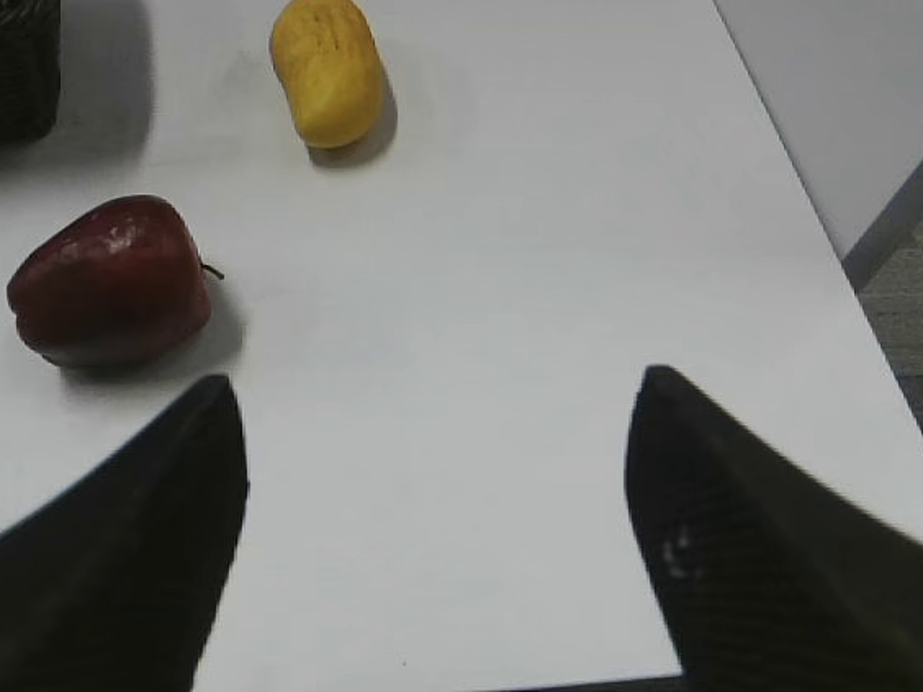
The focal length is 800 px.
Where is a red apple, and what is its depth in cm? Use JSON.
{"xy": [105, 282], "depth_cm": 35.0}
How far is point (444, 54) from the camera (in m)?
0.551
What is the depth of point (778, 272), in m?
0.435
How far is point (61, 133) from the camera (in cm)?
49.5
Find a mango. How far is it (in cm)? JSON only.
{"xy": [329, 66], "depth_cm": 46.4}
